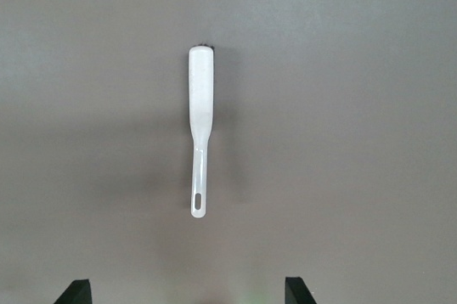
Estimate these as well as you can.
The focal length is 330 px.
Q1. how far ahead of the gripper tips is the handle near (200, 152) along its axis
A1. 0.41 m

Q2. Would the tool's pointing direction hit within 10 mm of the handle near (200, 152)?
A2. no

